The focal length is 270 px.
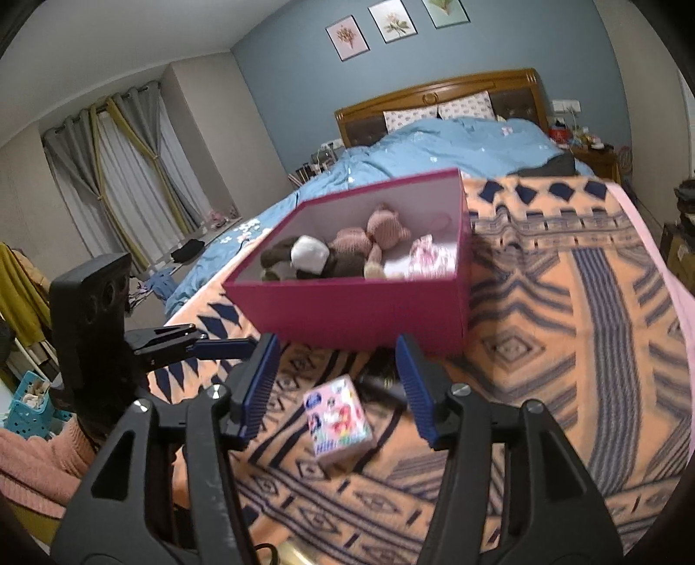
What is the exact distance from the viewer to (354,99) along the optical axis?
2038 millimetres

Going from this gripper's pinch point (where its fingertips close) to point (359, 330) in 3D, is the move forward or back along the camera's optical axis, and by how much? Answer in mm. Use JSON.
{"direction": "forward", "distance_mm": 135}

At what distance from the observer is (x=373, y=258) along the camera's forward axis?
0.39 meters

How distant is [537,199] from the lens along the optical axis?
1.190 ft

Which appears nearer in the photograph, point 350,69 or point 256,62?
point 350,69

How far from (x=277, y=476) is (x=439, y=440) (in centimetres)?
21.8

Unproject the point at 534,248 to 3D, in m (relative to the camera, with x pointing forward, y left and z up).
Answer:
(0.294, -0.274, 0.033)

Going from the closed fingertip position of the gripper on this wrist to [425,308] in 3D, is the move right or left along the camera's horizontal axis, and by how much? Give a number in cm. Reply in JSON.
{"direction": "right", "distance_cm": 7.1}

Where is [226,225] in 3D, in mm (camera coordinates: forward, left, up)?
(2496, 1111, 470)

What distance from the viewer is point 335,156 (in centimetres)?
244.2

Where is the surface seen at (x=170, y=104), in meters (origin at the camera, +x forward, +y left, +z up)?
(1.959, 1.720, 1.742)

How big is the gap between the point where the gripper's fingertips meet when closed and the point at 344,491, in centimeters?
15.4

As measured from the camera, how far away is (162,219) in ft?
7.25

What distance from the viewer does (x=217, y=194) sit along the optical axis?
8.150 feet

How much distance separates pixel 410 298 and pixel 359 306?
0.05m

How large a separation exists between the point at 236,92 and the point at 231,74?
26.4 centimetres

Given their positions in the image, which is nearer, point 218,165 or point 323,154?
point 218,165

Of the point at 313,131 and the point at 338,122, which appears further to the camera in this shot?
the point at 313,131

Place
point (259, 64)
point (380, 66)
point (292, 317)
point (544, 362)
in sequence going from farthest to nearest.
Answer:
point (259, 64) → point (380, 66) → point (292, 317) → point (544, 362)

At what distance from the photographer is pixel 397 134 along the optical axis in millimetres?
1676

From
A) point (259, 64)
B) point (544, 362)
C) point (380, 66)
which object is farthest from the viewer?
point (259, 64)

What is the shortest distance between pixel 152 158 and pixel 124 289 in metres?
2.68

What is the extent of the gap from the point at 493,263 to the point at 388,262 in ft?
0.52

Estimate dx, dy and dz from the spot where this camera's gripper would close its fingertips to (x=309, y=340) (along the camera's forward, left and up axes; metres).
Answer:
(0.196, 0.035, -0.049)

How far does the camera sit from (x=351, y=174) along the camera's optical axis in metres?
1.38

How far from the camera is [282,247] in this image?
1.148ft

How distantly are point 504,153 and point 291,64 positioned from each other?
2.22m
